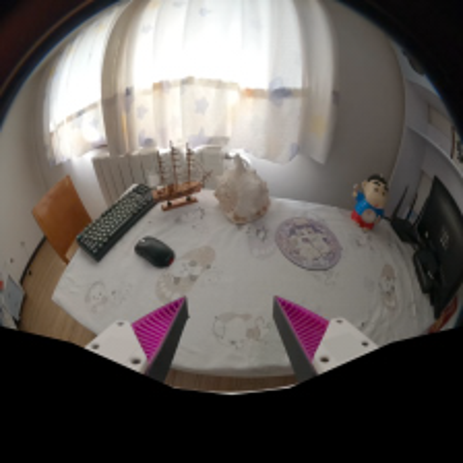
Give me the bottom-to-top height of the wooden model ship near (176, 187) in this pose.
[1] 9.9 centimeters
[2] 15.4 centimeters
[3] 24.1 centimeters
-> 2
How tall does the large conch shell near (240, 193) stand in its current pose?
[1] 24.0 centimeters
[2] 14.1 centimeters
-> 2
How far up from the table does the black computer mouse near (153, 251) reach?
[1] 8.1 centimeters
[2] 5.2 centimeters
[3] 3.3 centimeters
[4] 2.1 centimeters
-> 3
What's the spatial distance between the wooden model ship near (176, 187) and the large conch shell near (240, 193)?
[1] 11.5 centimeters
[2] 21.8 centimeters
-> 2
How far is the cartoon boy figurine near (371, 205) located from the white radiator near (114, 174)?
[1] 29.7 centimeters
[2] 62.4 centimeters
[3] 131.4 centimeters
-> 3
